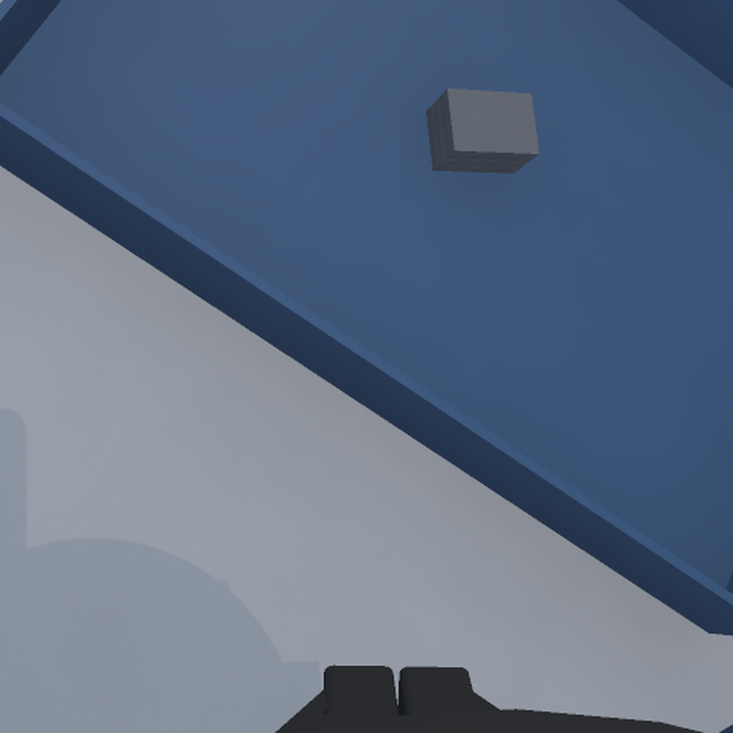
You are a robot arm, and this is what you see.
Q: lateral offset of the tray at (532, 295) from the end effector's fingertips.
right: 5.0 centimeters
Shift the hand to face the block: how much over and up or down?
right: 3.4 centimeters and up: 5.3 centimeters
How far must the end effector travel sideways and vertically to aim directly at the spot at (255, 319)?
left: 2.4 centimeters and up: 1.1 centimeters
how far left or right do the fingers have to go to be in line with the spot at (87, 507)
left: 6.3 centimeters
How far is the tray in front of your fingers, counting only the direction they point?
about 16.4 centimeters
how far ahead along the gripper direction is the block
about 16.6 centimeters
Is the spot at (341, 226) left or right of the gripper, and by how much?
left: 0.3 centimeters
